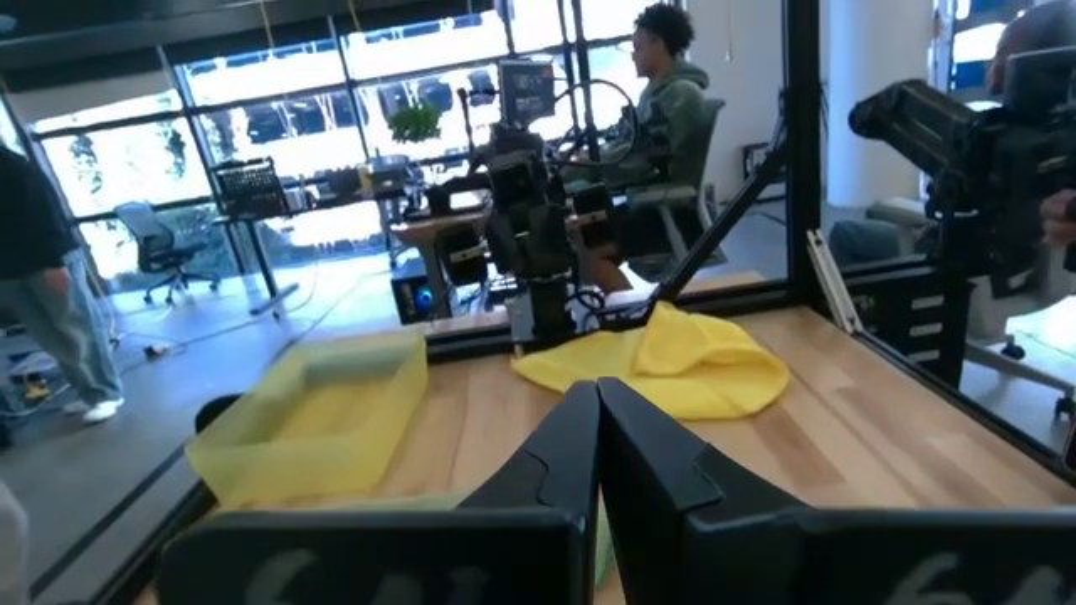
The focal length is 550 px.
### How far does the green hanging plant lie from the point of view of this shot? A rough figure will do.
About 307 cm.

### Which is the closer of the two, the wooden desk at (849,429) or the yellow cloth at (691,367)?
Going with the wooden desk.

